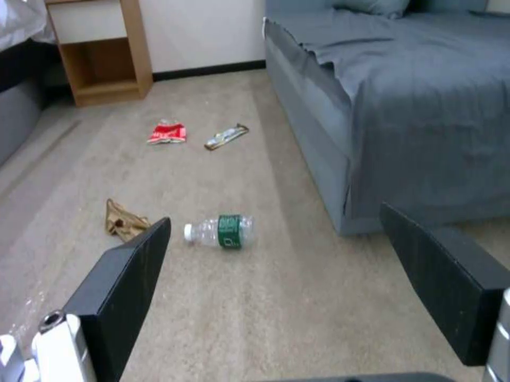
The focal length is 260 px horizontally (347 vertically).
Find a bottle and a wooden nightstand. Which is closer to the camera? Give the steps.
Bottle: at (229, 231), depth ≈ 63.2 cm
Wooden nightstand: at (100, 33), depth ≈ 143.7 cm
Compare the depths: 63.2 < 143.7
Closer: bottle
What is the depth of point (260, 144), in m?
1.060
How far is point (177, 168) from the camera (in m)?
0.973
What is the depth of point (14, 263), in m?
0.676
